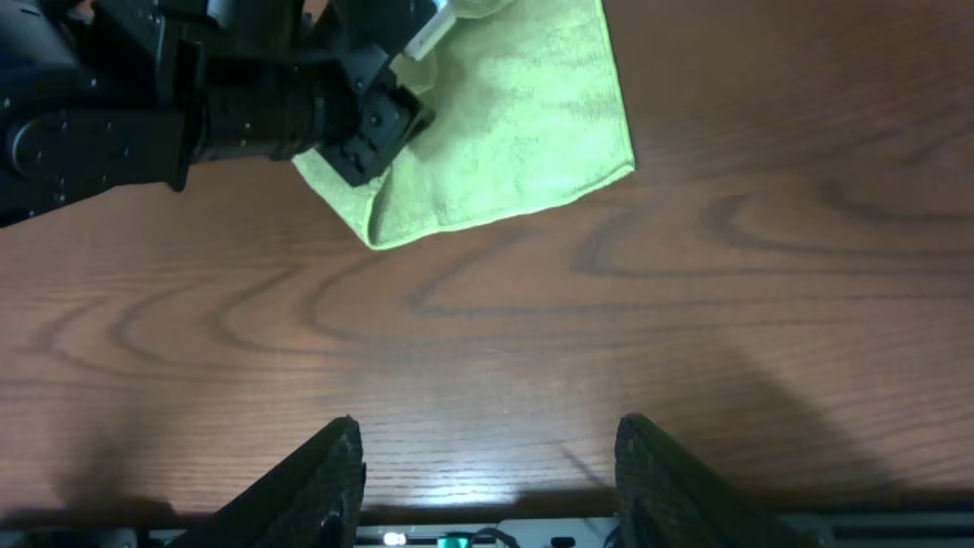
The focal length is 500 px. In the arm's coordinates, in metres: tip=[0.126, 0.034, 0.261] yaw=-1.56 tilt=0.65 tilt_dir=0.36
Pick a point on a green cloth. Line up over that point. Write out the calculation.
Green cloth: at (525, 145)
Where the gripper would land: (579, 385)
Gap right in the image ≈ -0.036 m
Gap up in the image ≈ 0.185 m
Image right, in the arm's axes = (cos(yaw), sin(yaw)) = (cos(-1.56), sin(-1.56)) = (0.011, -1.000)
Image up, in the arm's axes = (-sin(yaw), cos(yaw)) = (1.000, 0.011)
Move = gap right × image right + gap up × image up = -0.036 × (0.011, -1.000) + 0.185 × (1.000, 0.011) = (0.185, 0.038) m
New position = tip + move = (0.126, 0.034) + (0.185, 0.038) = (0.311, 0.072) m
Distance to move = √(0.185² + 0.038²) = 0.189 m
Lined up to begin with (within 0.02 m)? 0.189 ≥ 0.02, so no
